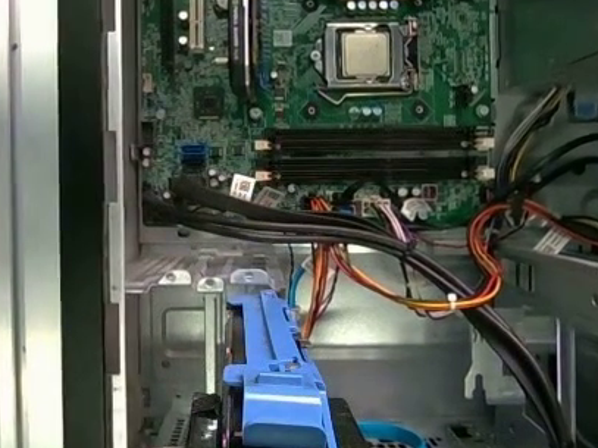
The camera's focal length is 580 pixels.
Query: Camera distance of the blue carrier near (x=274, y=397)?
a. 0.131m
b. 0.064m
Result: a
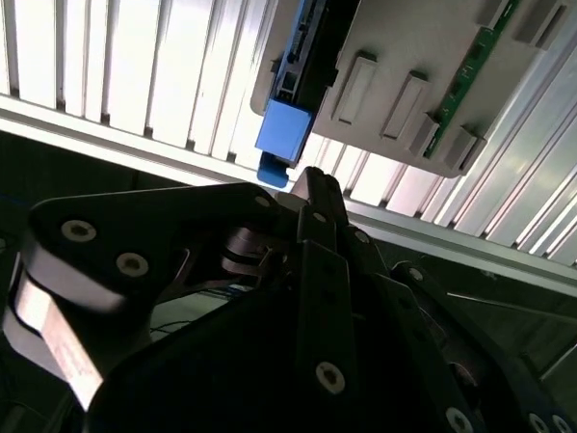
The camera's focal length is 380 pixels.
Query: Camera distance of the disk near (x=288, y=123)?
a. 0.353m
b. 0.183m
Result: b
